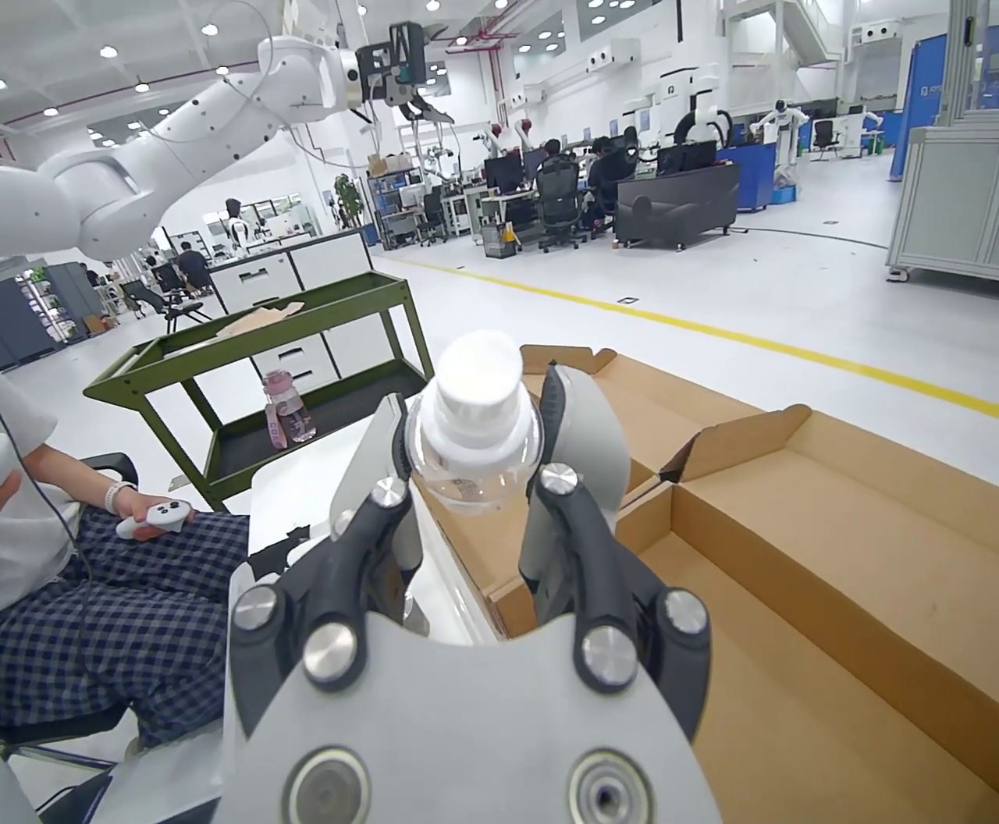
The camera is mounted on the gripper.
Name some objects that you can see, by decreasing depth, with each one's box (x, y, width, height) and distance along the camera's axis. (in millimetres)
- black office chair: [418, 186, 29, 61], 6130 mm
- green potted plant: [334, 174, 44, 72], 5864 mm
- black office chair: [813, 120, 26, 40], 5367 mm
- black office chair: [123, 281, 89, 53], 4764 mm
- black computer monitor: [484, 154, 40, 40], 4648 mm
- black computer monitor: [523, 148, 23, 35], 4405 mm
- black office chair: [535, 155, 51, 99], 4045 mm
- black computer monitor: [656, 140, 60, 36], 3352 mm
- green metal cart: [84, 272, 349, 238], 1130 mm
- pink water bottle: [264, 370, 52, 73], 1081 mm
- brown cardboard box: [421, 346, 339, 291], 546 mm

